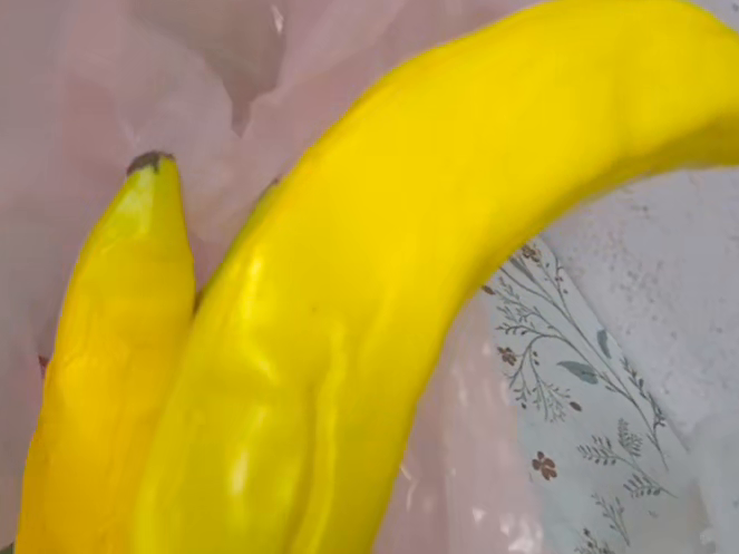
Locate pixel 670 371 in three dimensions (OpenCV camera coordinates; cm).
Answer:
(20.8, 6.8, 59.0)

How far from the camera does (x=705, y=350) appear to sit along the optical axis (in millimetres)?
577

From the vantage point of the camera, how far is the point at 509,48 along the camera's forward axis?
0.284ft

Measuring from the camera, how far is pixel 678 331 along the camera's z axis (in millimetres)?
588

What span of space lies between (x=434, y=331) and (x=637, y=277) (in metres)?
0.56

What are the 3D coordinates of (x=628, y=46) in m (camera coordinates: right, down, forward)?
(0.027, -0.023, 0.093)

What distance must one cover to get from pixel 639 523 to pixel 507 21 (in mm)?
432

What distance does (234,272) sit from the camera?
0.07 m

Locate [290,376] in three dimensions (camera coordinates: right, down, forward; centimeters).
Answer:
(-0.7, 0.8, 6.7)

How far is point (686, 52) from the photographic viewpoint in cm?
9.7

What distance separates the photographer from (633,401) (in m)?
0.54

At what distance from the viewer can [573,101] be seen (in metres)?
0.09

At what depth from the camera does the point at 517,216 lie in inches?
3.21

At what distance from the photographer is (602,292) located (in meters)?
0.62
